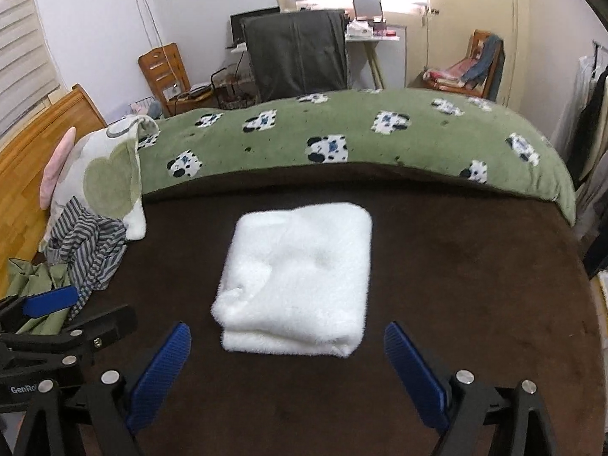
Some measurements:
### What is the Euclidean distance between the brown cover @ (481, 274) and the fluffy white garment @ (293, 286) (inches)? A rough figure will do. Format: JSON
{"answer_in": 15}

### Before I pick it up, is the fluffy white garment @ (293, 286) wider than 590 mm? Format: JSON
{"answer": false}

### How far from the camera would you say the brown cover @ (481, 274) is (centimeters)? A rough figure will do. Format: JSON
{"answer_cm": 41}

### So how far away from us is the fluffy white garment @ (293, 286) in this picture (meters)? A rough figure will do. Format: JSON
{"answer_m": 0.39}

